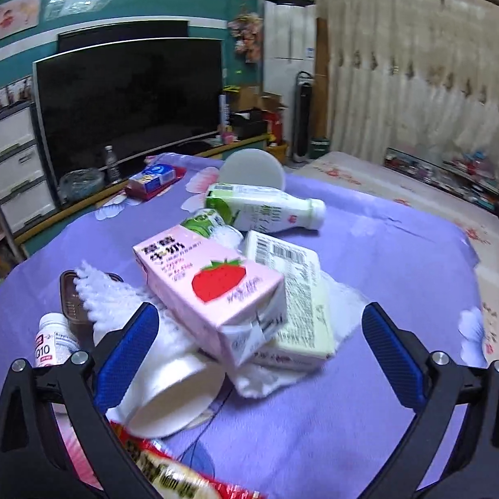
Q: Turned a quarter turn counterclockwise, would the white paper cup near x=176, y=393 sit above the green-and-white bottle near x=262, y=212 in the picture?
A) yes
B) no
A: B
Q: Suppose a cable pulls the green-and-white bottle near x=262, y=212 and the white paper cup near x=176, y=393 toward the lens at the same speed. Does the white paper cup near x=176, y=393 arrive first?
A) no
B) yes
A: B
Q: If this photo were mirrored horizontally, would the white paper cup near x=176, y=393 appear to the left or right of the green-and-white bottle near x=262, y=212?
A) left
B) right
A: B
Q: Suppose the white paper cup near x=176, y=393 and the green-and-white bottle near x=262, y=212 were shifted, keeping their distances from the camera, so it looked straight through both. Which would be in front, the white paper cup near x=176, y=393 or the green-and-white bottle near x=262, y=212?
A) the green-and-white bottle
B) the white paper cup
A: B
